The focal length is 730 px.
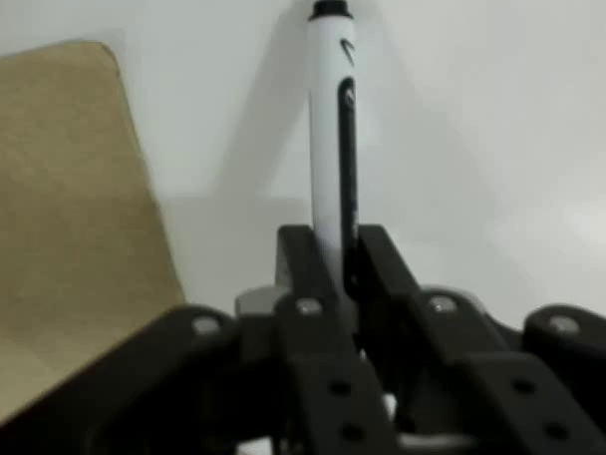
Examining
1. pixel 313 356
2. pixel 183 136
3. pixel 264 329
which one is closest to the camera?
pixel 313 356

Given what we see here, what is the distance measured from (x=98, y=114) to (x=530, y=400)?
0.128m

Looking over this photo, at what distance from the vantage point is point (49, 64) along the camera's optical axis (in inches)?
7.08

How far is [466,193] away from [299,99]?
0.047 meters

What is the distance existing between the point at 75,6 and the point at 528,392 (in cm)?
13.7

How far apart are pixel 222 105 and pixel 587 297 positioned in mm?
102

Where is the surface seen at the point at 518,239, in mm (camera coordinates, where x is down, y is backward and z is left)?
(3, -189, -52)

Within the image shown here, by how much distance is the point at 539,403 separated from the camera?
0.330 feet

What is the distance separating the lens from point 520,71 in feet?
0.572

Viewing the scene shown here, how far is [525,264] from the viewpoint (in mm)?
191

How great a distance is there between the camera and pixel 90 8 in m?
0.176

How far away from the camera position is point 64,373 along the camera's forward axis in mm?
215

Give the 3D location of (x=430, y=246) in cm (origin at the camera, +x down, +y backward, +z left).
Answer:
(0.5, -19.2, -3.1)

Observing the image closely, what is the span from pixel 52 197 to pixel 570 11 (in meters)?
0.135

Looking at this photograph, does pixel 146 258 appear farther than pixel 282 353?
Yes

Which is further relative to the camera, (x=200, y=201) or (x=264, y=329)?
(x=200, y=201)

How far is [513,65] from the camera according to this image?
6.85 inches

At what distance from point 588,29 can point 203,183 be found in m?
0.096

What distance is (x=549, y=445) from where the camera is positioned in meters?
0.092

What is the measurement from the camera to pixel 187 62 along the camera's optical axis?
0.589 feet

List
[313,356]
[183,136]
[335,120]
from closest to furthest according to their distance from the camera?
[313,356], [335,120], [183,136]

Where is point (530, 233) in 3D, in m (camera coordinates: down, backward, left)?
(0.001, -0.188, -0.054)

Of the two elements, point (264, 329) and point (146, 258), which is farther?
point (146, 258)
